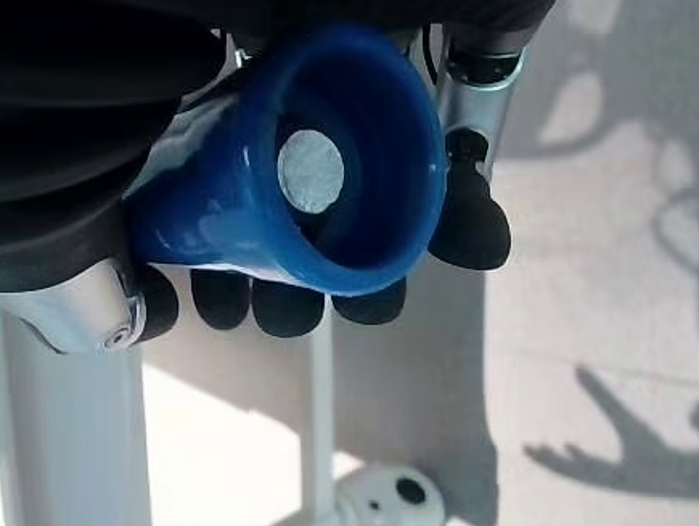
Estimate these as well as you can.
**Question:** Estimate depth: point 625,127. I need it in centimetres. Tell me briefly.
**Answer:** That's 51.3 centimetres.

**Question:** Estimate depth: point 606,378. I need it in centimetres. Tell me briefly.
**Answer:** That's 53.6 centimetres.

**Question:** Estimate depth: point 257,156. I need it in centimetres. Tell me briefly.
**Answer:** That's 6.4 centimetres.

